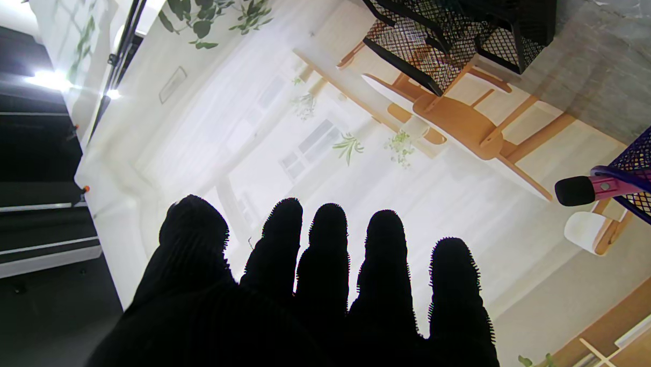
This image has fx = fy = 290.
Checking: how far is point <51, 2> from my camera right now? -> 167.3 centimetres
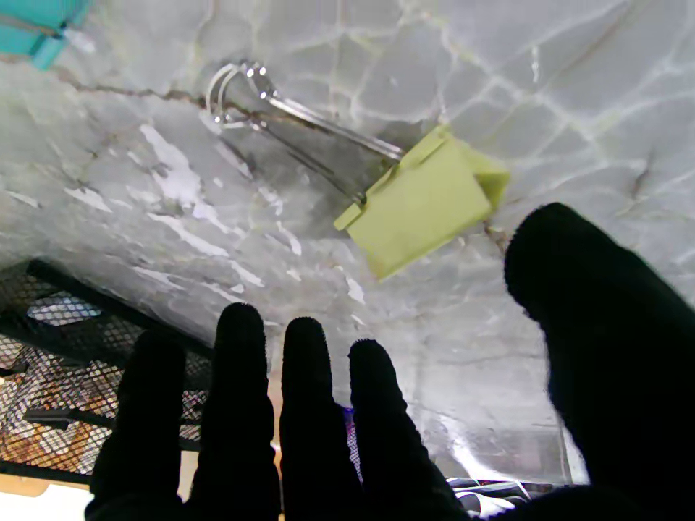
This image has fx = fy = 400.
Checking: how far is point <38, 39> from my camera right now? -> 8.9 centimetres
